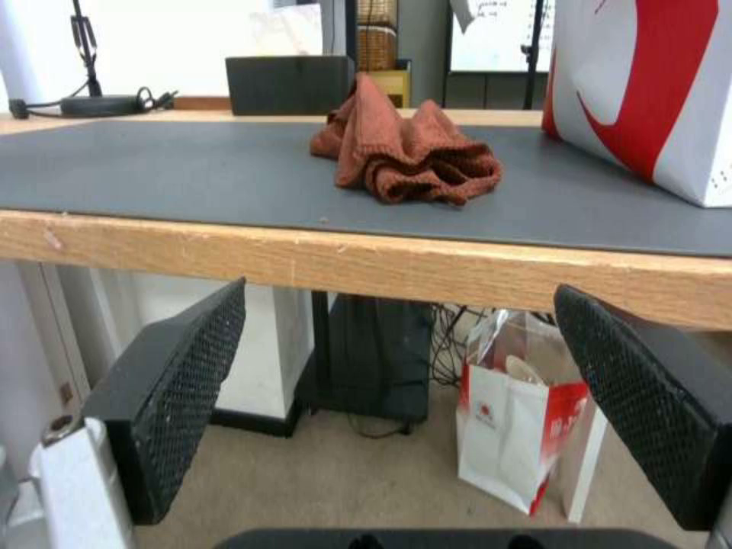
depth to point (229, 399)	117.1 cm
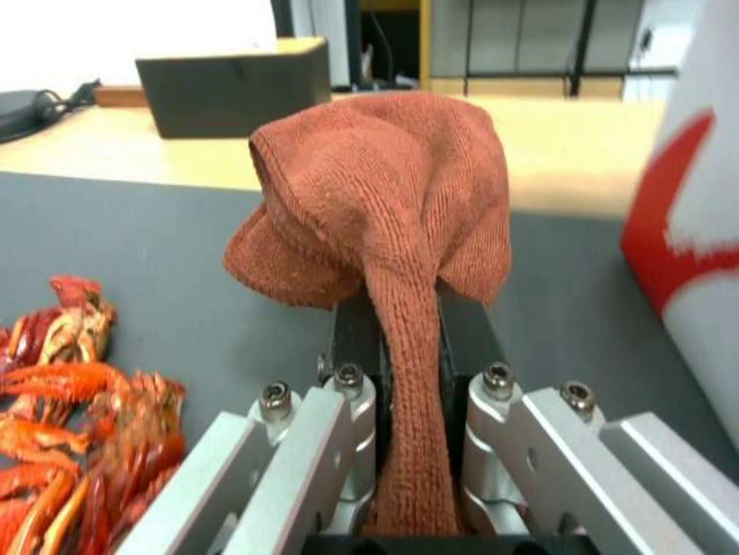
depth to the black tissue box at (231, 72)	45.0 cm
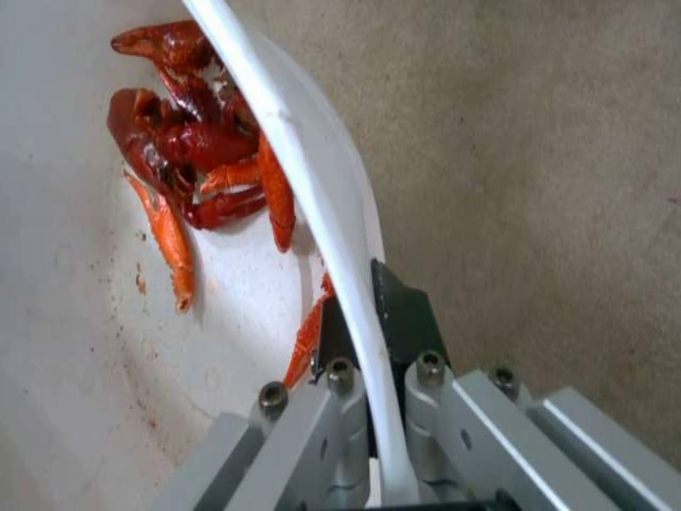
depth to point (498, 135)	62.3 cm
